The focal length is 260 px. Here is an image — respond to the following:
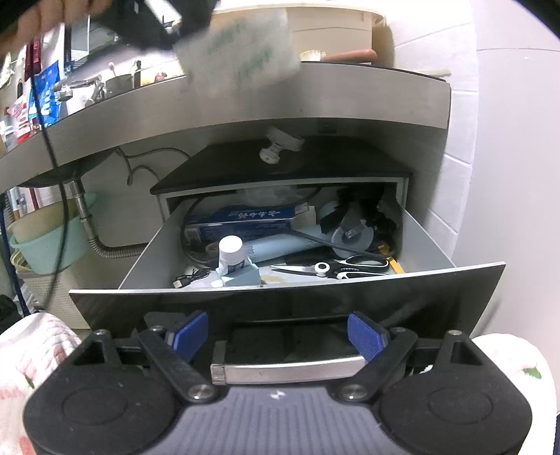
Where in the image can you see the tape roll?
[238,49]

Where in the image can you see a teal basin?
(46,242)

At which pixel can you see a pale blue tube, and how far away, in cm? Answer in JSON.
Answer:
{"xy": [280, 247], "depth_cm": 47.8}

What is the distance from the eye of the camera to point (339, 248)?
457mm

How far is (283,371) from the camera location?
22.0 cm

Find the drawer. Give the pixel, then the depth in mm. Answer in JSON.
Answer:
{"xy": [427, 242], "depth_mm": 356}

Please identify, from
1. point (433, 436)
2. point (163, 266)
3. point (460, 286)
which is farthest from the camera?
point (163, 266)

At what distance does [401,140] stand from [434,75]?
0.621 feet

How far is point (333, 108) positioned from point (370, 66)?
0.084m

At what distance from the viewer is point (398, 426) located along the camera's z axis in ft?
0.141

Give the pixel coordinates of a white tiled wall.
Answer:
(508, 140)

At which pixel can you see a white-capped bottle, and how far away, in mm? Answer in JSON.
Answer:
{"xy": [230, 254], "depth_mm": 386}

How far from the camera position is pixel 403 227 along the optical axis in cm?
43.3

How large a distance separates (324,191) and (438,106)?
28.5 cm

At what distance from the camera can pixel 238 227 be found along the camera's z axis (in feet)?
1.636

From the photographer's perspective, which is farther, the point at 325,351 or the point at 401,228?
the point at 401,228

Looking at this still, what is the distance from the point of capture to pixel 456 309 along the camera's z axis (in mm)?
234

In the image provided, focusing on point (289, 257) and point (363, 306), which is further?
point (289, 257)

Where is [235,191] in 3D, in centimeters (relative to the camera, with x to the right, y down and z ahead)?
(-9.7, -12.7, 53.0)

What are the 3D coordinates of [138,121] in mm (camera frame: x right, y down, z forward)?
(-195, -179, 285)

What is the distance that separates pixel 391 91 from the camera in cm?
28.0

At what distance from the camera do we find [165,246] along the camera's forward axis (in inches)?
17.46

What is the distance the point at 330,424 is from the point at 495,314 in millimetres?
338
